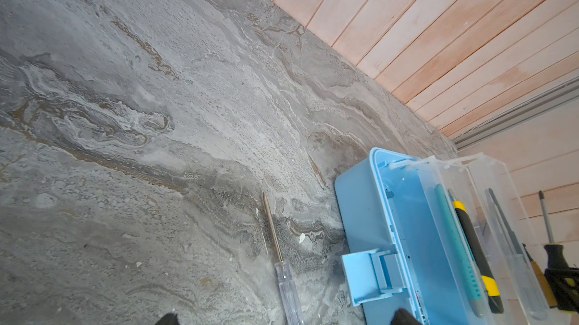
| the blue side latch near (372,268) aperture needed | 5.5 cm. |
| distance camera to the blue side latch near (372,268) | 24.8 cm. |
